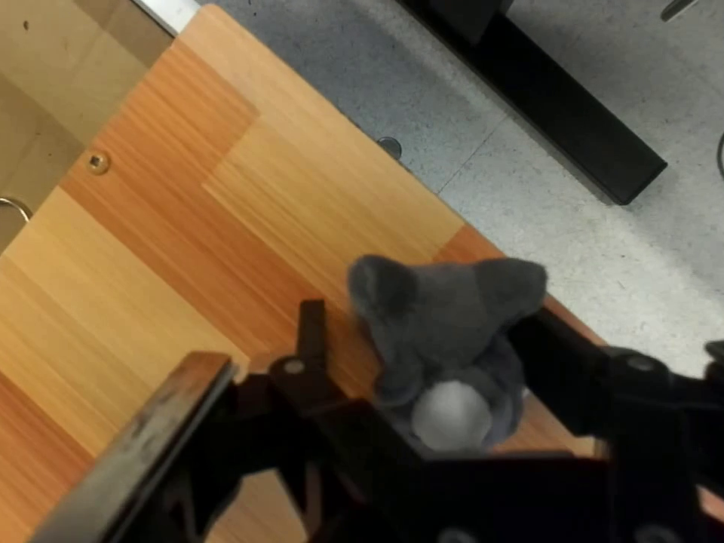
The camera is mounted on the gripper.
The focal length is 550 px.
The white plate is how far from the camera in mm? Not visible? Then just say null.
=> null
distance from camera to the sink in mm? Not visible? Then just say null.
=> null
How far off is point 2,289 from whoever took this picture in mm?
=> 175 millimetres from the camera.
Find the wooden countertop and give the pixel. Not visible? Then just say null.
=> 155,249
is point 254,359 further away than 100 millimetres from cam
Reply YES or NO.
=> YES
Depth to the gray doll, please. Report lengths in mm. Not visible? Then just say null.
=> About 150 millimetres from the camera.
